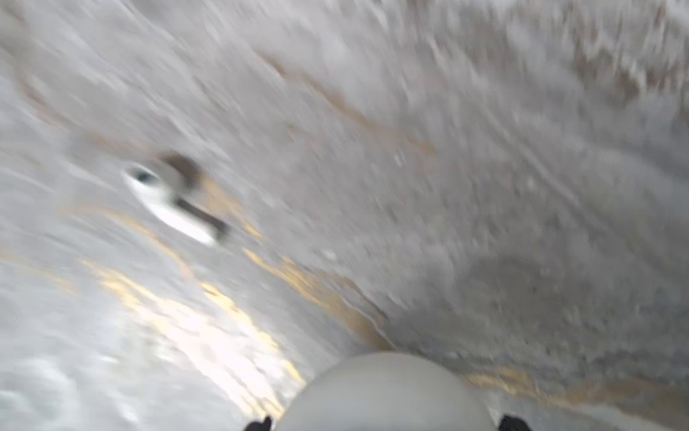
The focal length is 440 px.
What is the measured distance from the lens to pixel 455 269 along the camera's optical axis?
14.0cm

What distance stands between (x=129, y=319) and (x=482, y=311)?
0.115m

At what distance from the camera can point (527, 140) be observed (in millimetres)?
138

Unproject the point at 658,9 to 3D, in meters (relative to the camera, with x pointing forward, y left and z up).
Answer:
(0.134, -0.106, 0.065)

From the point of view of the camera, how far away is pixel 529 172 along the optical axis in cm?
13.8

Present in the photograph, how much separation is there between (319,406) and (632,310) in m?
0.112

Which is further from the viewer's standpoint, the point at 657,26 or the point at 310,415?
the point at 657,26

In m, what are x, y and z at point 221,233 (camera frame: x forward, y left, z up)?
(0.147, 0.040, -0.005)

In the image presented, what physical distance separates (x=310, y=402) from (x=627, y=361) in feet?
0.366

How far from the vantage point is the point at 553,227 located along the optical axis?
0.137 meters

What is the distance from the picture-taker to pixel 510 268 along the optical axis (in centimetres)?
13.8

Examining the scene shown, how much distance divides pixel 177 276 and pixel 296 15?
0.090 metres

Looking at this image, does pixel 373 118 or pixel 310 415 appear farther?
pixel 373 118

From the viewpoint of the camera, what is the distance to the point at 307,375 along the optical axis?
0.145 m

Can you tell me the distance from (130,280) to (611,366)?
15.9cm

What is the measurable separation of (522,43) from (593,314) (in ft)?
0.286

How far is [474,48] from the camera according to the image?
140 millimetres

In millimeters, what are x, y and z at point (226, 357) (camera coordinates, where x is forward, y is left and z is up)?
(147, 37, -43)

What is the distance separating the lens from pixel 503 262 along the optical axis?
0.455 ft

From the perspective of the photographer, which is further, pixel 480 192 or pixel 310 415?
pixel 480 192

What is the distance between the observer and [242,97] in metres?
0.147
